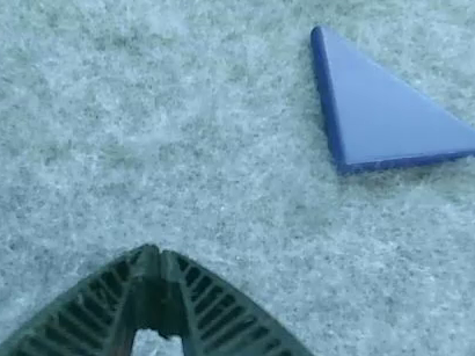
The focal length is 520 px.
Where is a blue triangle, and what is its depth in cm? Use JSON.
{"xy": [384, 124], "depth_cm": 15.4}
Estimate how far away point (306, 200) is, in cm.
15.5
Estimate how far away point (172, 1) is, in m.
0.169
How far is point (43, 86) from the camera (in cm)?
15.8
